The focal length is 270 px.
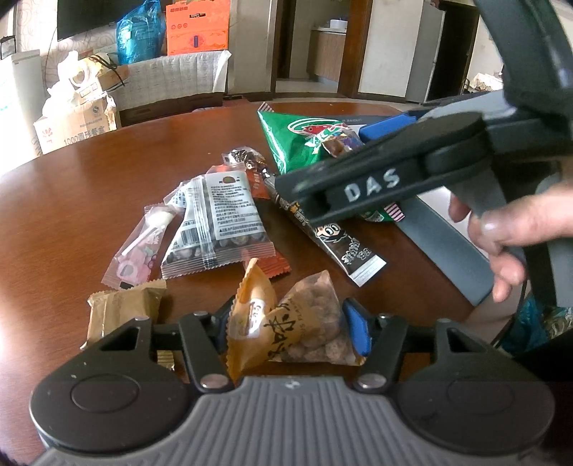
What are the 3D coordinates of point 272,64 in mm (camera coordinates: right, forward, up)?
(-174, 2022, 1556)

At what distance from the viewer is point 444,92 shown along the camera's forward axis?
3960 millimetres

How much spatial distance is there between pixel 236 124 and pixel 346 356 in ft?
1.335

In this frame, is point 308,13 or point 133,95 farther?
point 308,13

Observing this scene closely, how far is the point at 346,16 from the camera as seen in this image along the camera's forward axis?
2982mm

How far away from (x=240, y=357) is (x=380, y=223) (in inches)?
7.60

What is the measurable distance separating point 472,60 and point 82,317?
5844mm

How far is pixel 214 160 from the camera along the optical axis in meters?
0.326

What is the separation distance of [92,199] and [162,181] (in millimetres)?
94

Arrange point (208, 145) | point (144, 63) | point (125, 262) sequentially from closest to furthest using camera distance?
point (125, 262), point (208, 145), point (144, 63)

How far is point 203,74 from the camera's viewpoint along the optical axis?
149.2 centimetres

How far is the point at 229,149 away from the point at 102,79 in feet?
4.288

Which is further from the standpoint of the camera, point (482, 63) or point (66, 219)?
point (482, 63)

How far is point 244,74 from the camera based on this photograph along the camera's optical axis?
1.987 meters

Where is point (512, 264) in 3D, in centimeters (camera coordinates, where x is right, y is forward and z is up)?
(12.1, 11.1, -1.4)

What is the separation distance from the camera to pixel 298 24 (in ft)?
9.611

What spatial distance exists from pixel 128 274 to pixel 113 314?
0.143 feet

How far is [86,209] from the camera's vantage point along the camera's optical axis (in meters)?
0.238

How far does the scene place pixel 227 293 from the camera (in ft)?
0.604

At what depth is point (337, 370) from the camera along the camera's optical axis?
5.95 inches

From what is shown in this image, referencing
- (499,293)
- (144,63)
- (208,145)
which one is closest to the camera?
(499,293)

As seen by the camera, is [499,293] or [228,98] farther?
[228,98]

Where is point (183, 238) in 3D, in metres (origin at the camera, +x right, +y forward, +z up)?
(-0.077, 0.181, 0.001)
